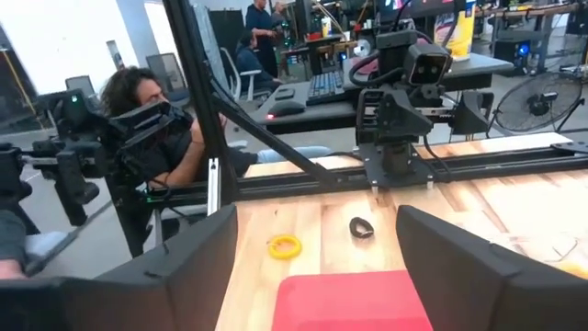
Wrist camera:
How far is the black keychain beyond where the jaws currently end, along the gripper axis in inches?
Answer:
approx. 14.0 inches
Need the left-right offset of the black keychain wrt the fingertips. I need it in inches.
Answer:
right: 4.2 inches
